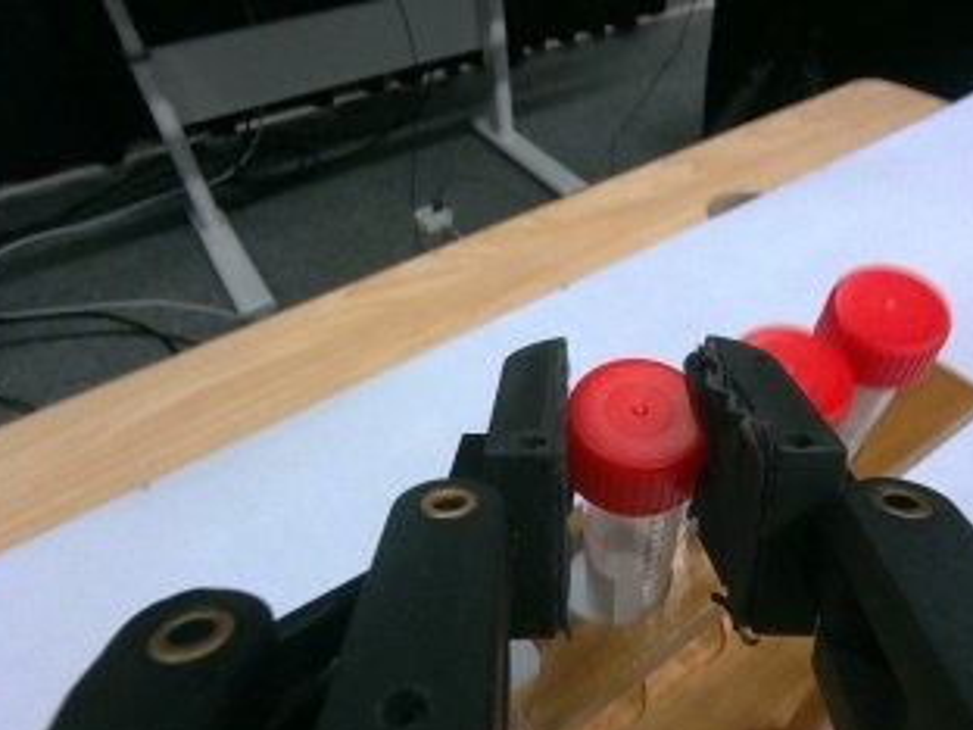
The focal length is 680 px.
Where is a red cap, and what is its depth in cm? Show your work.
Location: (631, 425)
Edge pixels: (636, 360), (636, 516)
Size in pixels = 516 - 360 = 156 px
Actual size ≈ 2.1 cm
Distance from the camera = focal length × actual size / size in pixels = 680 × 2.1 / 156 = 9.2 cm
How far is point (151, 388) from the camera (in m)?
0.321
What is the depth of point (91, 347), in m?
1.270
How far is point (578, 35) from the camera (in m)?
2.296
